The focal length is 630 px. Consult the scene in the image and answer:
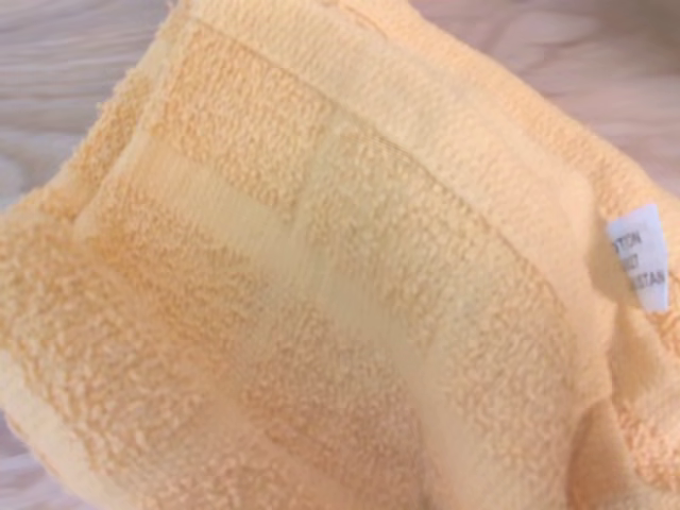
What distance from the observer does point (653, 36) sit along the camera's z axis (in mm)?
191

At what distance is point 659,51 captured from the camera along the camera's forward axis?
0.623 feet

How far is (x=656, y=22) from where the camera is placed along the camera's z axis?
192mm

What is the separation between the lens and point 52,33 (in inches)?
7.68

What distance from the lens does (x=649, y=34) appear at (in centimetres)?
19.1

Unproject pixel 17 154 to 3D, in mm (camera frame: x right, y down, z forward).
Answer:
(-95, -30, 185)

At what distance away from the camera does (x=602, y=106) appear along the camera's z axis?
186 millimetres

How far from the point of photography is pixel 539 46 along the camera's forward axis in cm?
19.1

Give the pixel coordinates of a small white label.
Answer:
(640, 258)

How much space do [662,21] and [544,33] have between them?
35 millimetres

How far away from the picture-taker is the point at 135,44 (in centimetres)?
19.4

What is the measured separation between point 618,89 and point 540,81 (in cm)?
2.3

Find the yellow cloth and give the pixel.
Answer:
(320,276)

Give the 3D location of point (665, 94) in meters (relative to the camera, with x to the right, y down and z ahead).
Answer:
(0.092, -0.048, 0.187)
